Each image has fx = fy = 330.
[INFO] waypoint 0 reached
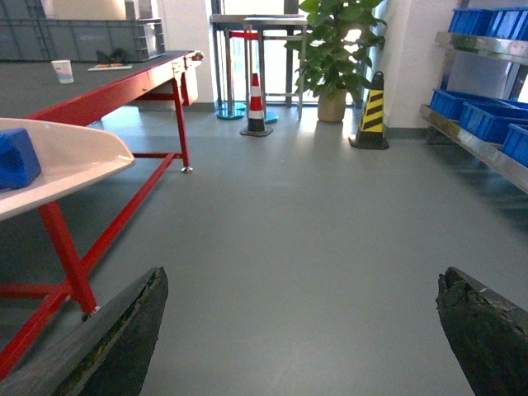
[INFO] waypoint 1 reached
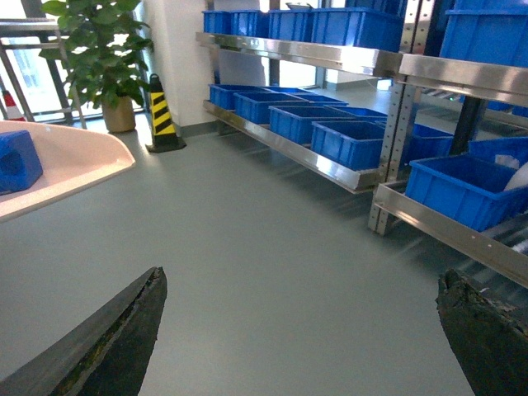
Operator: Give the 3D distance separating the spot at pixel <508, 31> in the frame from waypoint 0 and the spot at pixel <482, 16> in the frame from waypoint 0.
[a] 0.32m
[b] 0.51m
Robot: a
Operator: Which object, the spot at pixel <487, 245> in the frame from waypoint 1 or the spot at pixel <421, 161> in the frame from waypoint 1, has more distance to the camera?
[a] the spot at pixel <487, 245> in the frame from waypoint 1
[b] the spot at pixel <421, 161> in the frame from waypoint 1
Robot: b
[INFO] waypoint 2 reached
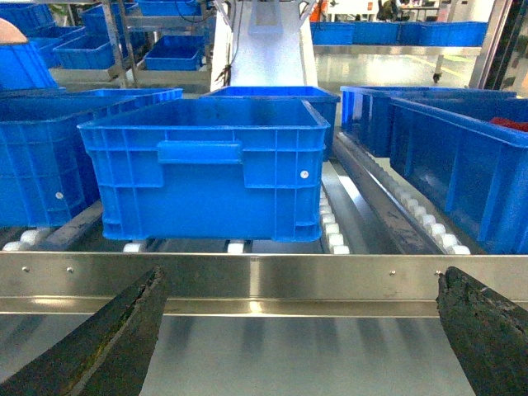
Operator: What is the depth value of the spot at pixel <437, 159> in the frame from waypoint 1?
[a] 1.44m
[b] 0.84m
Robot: a
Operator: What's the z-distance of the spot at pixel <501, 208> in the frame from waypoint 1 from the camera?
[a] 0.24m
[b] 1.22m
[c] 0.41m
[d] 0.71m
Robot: b
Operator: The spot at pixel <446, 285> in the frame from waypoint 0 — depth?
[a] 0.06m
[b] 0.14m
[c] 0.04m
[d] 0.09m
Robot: d
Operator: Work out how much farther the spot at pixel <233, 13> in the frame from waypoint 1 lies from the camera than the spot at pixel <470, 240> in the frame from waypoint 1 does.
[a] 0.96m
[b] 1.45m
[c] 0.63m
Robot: a
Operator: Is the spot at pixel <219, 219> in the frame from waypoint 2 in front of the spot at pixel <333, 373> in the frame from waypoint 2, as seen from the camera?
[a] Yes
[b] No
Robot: a
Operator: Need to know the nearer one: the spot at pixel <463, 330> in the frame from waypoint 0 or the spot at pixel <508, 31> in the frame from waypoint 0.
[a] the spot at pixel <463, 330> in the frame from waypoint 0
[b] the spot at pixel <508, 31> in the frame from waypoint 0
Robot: a
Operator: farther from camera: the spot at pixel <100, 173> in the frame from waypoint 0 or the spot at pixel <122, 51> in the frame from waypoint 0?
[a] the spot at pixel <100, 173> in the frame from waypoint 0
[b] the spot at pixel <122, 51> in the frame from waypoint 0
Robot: b
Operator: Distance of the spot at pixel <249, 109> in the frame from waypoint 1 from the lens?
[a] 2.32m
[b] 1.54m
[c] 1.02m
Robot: a
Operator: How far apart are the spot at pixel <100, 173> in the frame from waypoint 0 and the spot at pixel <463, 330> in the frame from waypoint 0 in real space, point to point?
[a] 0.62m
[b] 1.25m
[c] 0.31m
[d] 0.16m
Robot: c
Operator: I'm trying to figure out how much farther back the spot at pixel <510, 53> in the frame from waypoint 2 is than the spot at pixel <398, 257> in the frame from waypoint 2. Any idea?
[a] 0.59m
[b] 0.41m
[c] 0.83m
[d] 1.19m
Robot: a
